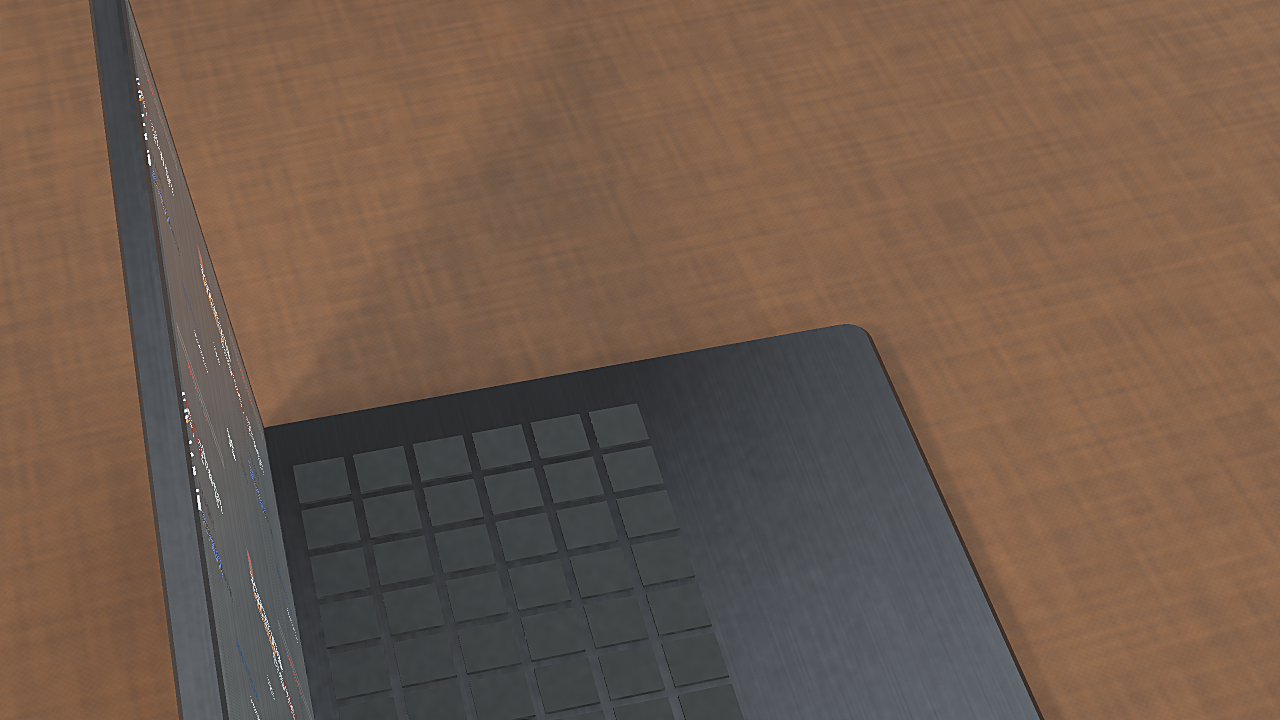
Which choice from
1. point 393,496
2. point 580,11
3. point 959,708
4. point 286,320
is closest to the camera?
point 959,708

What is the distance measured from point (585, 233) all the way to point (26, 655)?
247mm

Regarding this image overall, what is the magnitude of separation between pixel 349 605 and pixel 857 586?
0.15 meters

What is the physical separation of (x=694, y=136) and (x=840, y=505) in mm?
196

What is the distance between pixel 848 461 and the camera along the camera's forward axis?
70.9 centimetres

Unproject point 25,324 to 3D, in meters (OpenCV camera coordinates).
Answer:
(-0.210, -0.012, 0.770)

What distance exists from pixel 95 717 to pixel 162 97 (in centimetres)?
28.6

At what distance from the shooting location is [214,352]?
0.59 metres

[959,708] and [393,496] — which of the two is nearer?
[959,708]

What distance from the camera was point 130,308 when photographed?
1.619 feet

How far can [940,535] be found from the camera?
27.07 inches

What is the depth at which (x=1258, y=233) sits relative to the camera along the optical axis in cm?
80.0

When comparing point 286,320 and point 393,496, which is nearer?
point 393,496

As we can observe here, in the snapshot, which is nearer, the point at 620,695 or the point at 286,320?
the point at 620,695

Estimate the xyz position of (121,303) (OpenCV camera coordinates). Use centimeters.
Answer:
(-17.8, -1.9, 77.7)

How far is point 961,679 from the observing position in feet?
2.13

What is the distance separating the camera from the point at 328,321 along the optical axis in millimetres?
771

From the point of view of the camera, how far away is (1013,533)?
0.70 m

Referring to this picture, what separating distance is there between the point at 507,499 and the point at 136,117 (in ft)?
0.67

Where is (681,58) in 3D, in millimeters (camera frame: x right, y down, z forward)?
(16, -116, 871)

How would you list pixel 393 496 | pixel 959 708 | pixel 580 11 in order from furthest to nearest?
pixel 580 11
pixel 393 496
pixel 959 708

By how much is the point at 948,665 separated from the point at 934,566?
0.04m

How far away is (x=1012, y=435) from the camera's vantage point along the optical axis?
0.73 meters
